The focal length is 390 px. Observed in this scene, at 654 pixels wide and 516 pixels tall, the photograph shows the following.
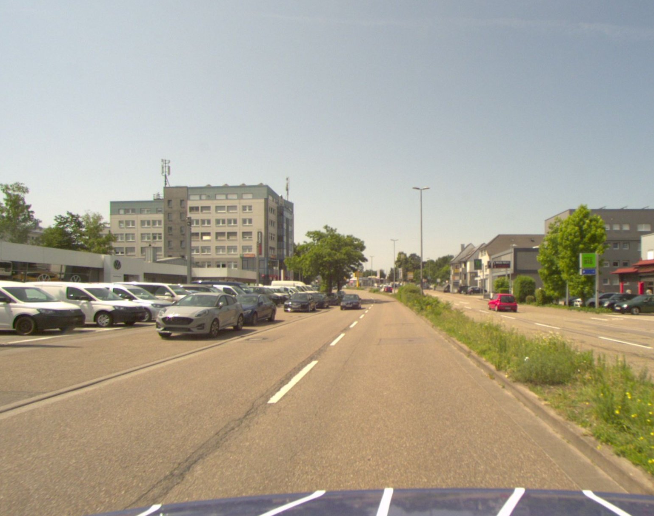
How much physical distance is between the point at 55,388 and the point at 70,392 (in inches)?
16.6

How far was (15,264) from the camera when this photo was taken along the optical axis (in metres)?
31.0

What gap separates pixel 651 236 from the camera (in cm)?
4400

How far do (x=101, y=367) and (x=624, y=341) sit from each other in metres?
15.1

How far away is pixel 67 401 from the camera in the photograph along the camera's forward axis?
6910 mm

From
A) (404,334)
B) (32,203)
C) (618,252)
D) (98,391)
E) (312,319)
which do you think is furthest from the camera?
(32,203)

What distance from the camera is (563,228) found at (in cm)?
2732

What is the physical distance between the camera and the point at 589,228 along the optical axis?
83.1 feet

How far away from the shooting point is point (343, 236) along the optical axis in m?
53.2

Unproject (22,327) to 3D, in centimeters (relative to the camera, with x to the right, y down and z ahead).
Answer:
(-962, 234, 1421)

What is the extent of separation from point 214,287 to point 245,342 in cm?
1555

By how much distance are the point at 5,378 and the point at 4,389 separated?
1.08 meters

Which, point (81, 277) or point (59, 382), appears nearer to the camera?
point (59, 382)

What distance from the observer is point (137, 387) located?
297 inches

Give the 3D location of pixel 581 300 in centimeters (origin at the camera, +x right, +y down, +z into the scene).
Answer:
(1888, 304, 2577)

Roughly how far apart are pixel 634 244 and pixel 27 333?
227ft

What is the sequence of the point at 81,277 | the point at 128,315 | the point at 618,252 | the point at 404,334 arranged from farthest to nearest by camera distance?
the point at 618,252, the point at 81,277, the point at 128,315, the point at 404,334

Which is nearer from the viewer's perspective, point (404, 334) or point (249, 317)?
point (404, 334)

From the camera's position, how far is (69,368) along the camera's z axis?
934cm

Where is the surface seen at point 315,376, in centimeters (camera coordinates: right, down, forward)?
(-16, 239, 773)

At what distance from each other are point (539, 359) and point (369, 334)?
9073mm

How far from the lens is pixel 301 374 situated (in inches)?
316

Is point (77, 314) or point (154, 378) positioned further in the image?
point (77, 314)
